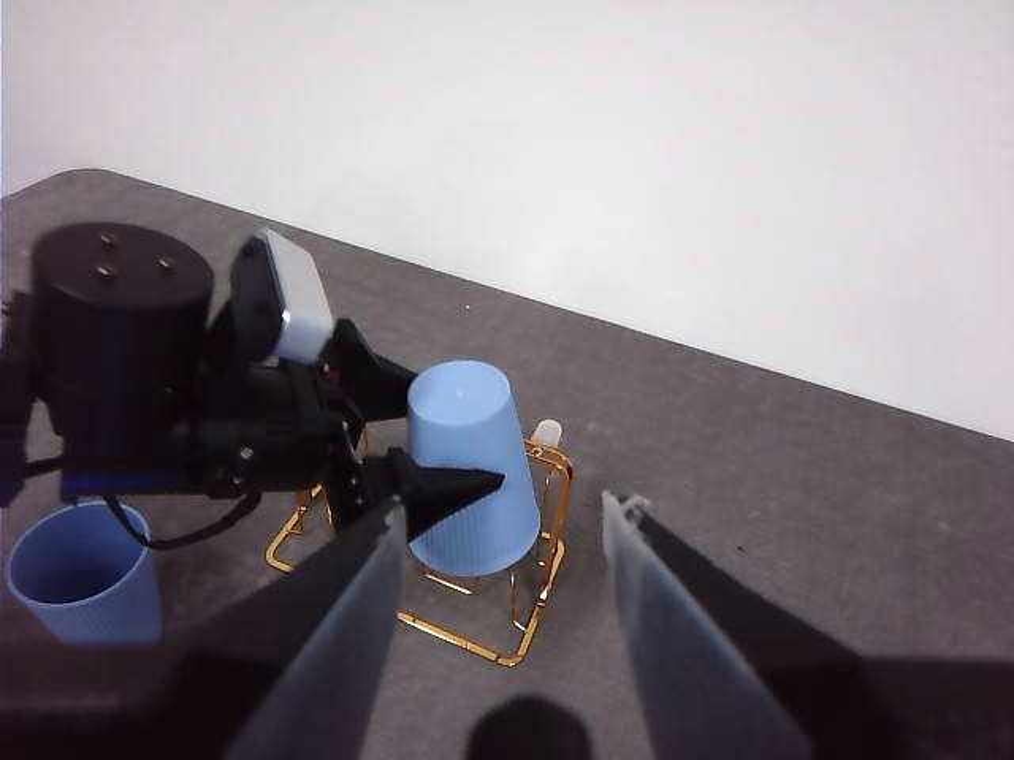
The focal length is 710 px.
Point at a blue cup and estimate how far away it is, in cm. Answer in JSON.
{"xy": [463, 415], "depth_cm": 35.5}
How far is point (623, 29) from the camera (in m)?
0.699
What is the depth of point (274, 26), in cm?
81.5
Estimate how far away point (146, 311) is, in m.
0.266
